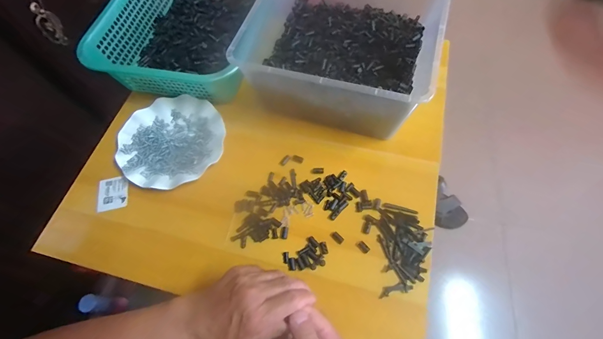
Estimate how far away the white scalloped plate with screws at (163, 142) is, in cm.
53.4
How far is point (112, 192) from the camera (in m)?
0.514
